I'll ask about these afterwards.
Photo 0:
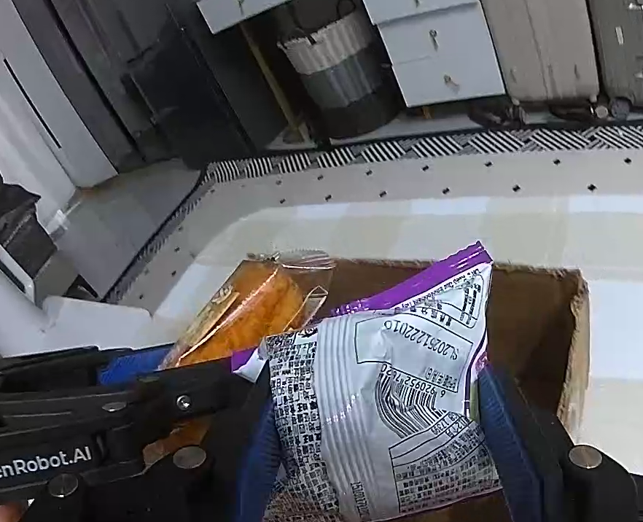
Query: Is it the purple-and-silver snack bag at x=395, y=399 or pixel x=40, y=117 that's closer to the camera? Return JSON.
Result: {"value": "purple-and-silver snack bag at x=395, y=399"}
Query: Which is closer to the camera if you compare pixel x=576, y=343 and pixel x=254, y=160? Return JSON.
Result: {"value": "pixel x=576, y=343"}
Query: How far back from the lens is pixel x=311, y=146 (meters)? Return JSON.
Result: {"value_m": 1.74}
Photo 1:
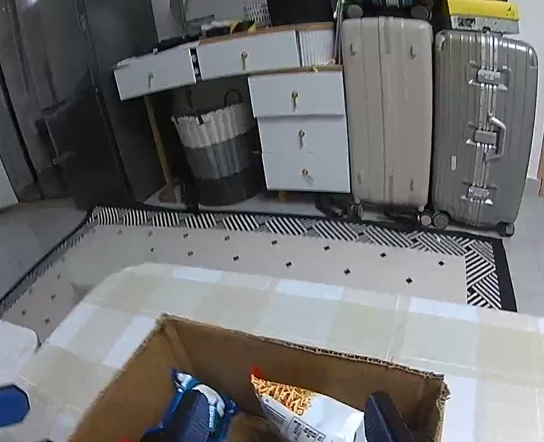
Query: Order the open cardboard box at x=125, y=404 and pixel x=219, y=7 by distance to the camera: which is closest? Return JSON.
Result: {"value": "open cardboard box at x=125, y=404"}
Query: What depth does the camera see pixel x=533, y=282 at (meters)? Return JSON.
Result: {"value_m": 0.96}
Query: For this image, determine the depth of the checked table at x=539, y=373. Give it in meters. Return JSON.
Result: {"value_m": 0.25}
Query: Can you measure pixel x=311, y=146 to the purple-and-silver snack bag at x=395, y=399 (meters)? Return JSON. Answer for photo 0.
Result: {"value_m": 1.72}
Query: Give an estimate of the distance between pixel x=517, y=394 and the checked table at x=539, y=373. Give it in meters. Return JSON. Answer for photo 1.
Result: {"value_m": 0.04}
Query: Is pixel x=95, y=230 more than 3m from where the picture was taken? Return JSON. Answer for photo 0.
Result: {"value": false}
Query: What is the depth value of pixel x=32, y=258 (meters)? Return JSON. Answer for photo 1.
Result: {"value_m": 1.68}
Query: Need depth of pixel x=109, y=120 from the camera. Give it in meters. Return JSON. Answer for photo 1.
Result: {"value_m": 1.59}
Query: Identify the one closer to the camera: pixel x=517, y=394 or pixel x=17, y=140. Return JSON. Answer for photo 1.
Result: {"value": "pixel x=517, y=394"}
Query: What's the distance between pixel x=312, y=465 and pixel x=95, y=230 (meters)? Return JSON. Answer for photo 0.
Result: {"value_m": 2.70}
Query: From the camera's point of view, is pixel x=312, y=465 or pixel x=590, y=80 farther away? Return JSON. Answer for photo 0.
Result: {"value": "pixel x=590, y=80"}
